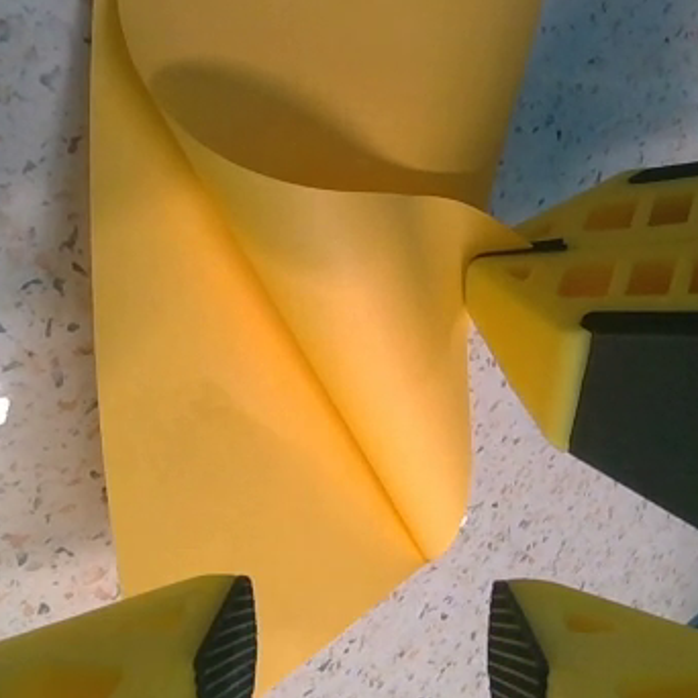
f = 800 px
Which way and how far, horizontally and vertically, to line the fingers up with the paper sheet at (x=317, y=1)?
left: 0.010 metres, up: 0.060 metres
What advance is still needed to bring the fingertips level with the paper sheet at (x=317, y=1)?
~0.077 metres
